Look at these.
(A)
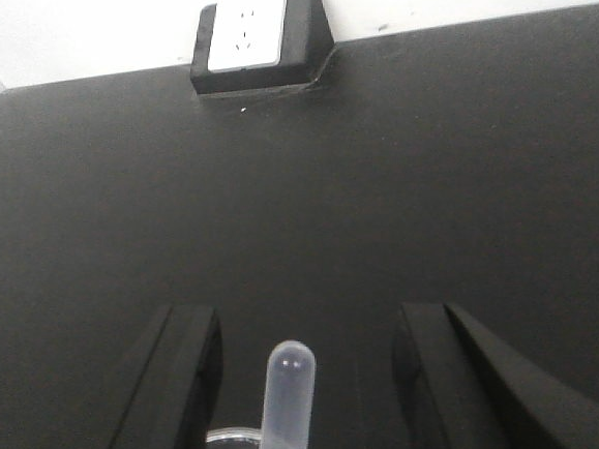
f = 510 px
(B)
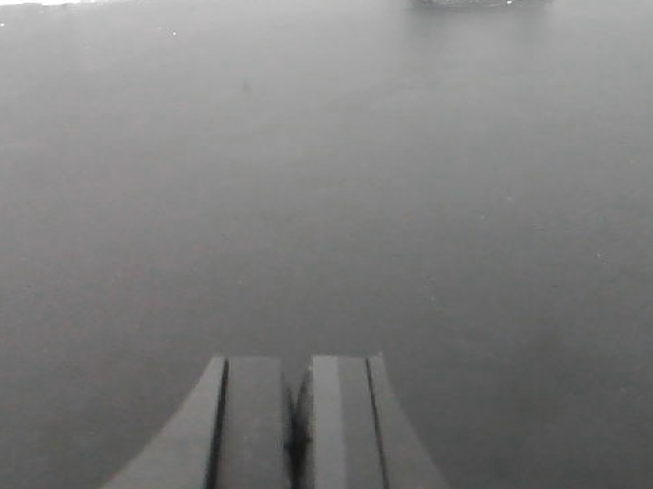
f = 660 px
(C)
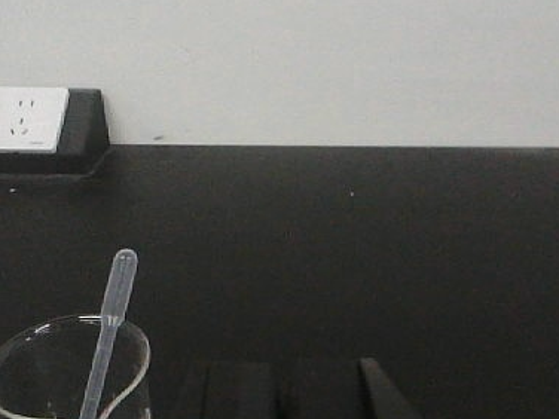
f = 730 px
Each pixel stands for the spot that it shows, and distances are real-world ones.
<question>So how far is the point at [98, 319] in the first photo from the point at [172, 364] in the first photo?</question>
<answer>30 cm</answer>
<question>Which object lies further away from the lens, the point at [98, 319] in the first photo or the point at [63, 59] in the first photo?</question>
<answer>the point at [63, 59] in the first photo</answer>
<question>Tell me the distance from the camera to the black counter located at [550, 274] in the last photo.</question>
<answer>59 cm</answer>
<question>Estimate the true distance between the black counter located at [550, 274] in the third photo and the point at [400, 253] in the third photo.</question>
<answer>12 cm</answer>
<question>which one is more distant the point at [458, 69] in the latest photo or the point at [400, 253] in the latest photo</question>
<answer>the point at [458, 69] in the latest photo</answer>
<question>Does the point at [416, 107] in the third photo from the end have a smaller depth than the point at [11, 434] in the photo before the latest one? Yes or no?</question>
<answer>no</answer>
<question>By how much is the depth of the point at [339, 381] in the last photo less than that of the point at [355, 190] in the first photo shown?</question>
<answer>28 cm</answer>
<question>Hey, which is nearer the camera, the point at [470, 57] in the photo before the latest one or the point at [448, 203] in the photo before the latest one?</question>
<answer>the point at [448, 203] in the photo before the latest one</answer>
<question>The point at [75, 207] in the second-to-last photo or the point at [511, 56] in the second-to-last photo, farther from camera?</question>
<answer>the point at [511, 56] in the second-to-last photo</answer>
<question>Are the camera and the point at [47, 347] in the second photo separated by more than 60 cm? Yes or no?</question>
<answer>no</answer>
